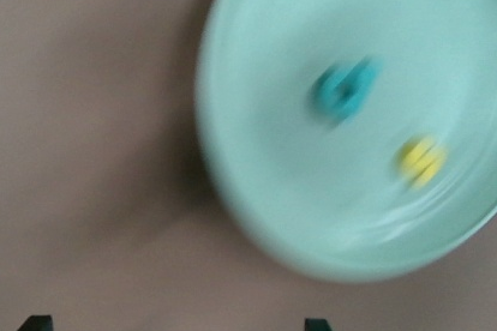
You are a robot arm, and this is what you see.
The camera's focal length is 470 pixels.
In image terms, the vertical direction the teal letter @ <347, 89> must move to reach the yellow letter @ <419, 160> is down.
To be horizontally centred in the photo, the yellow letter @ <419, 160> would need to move left.
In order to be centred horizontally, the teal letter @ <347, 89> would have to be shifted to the left.
